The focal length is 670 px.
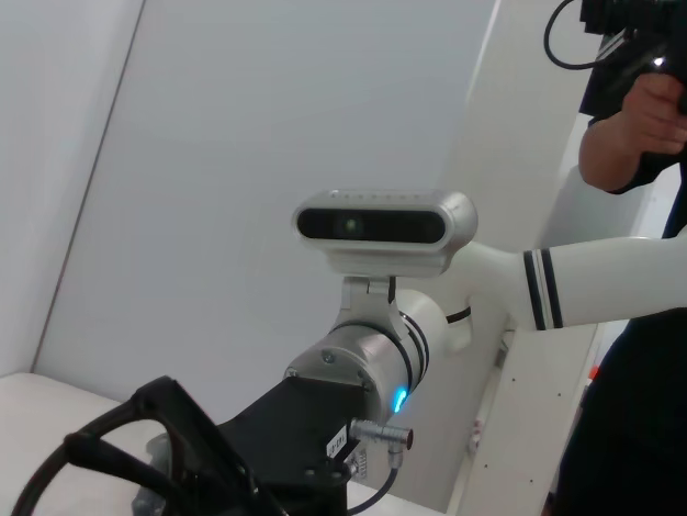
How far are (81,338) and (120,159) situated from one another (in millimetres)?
215

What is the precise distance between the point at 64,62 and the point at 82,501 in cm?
42.0

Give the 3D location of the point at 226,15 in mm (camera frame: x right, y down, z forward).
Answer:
(-134, -278, 771)

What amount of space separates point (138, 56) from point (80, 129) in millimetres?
116

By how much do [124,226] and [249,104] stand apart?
204 millimetres

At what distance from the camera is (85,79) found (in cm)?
71.7

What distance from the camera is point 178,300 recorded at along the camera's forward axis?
0.772 metres

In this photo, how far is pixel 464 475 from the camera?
1.820 m

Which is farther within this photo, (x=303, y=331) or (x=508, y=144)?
(x=508, y=144)

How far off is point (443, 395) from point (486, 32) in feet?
3.998

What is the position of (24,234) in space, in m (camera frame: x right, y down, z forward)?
(-0.327, -0.024, 0.688)

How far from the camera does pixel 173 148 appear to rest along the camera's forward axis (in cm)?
77.8

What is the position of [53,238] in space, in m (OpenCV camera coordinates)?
(-0.325, -0.022, 0.750)

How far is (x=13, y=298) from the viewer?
0.706 meters

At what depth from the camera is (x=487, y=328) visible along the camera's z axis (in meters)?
1.822

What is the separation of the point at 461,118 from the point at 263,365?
0.353 metres

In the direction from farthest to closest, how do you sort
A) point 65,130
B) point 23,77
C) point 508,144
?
point 508,144, point 65,130, point 23,77

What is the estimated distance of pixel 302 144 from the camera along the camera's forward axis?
757 millimetres

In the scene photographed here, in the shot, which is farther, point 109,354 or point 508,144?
point 508,144

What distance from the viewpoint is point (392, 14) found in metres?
0.746

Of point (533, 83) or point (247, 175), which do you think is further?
point (533, 83)

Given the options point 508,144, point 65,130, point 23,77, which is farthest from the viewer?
point 508,144

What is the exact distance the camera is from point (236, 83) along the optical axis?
0.769 metres
